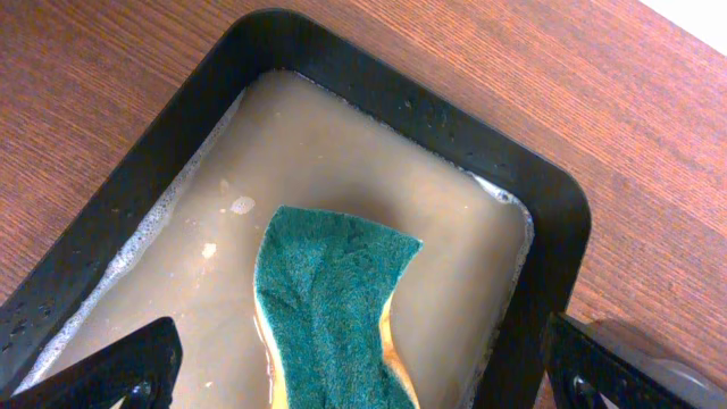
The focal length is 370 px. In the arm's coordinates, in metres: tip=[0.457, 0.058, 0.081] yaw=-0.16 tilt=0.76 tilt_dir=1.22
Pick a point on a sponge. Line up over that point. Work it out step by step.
Sponge: at (334, 257)
Going straight down, the gripper lands at: (335, 327)
Error right in the picture: about -0.001 m
Error up in the picture: about 0.028 m
Picture right, in the arm's axes = (cos(yaw), sin(yaw)) = (cos(-0.16), sin(-0.16)) = (0.987, -0.159)
Picture up, in the arm's axes = (-sin(yaw), cos(yaw)) = (0.159, 0.987)
Move = error right * picture right + error up * picture up = -0.001 * (0.987, -0.159) + 0.028 * (0.159, 0.987) = (0.003, 0.028) m
New position = tip + move = (0.457, 0.058) + (0.003, 0.028) = (0.460, 0.086) m
Length of the move = sqrt(0.003^2 + 0.028^2) = 0.028 m
Lined up to begin with (within 0.02 m)? 0.028 >= 0.02, so no
